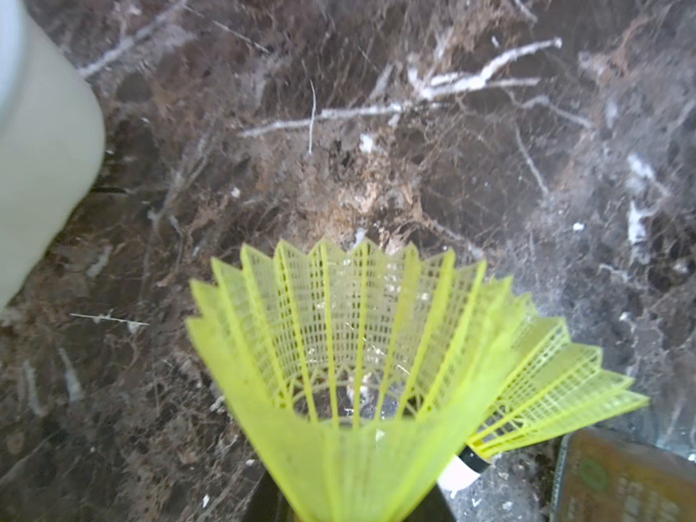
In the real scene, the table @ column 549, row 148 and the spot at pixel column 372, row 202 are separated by 9.6 cm, point to point.
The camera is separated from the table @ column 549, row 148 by 17.8 cm.
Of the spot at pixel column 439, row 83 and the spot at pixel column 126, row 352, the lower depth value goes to the spot at pixel column 126, row 352.
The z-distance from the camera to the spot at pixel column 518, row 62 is 18.3 cm.
